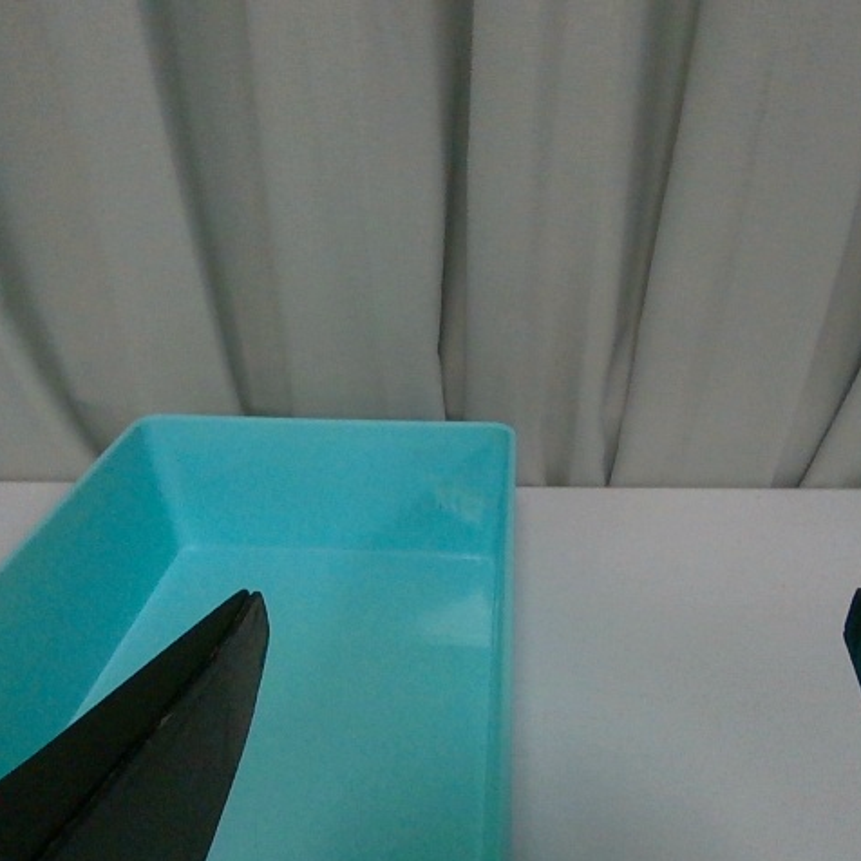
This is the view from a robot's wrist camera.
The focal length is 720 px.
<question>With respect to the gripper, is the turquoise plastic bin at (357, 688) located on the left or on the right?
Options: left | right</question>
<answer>left</answer>
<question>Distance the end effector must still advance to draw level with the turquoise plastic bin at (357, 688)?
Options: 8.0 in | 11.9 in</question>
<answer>8.0 in</answer>
